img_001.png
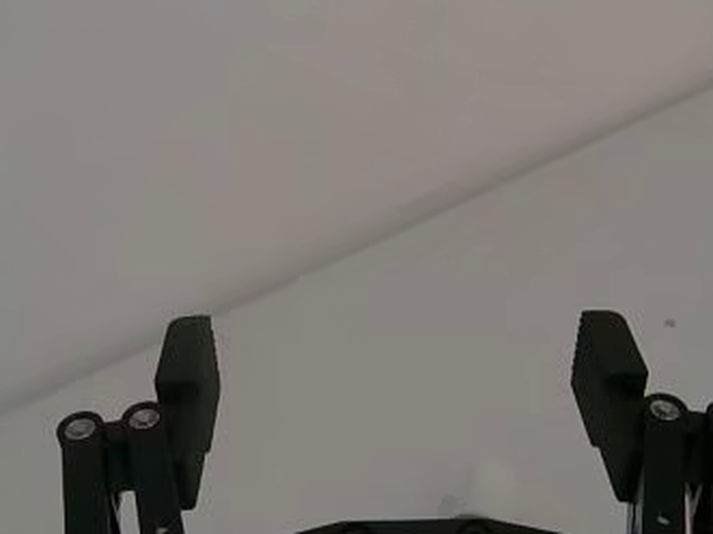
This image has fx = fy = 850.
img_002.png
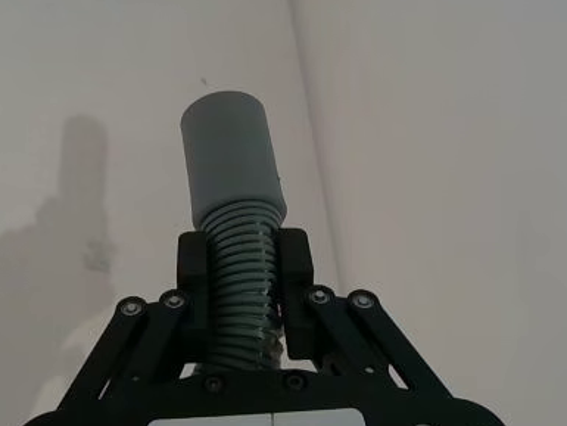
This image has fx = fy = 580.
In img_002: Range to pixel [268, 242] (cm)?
16.3 centimeters
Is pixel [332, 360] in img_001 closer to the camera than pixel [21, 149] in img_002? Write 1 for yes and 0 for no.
0
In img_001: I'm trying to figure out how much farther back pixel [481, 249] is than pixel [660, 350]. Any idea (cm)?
7.9 centimeters
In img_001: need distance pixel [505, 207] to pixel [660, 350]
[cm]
13.3 centimeters
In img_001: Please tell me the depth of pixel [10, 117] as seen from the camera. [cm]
35.0 centimeters
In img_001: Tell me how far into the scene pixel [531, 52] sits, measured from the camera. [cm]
49.4 centimeters
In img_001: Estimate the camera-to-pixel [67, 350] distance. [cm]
40.8 centimeters
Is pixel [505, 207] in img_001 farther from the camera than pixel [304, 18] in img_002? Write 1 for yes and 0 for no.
0
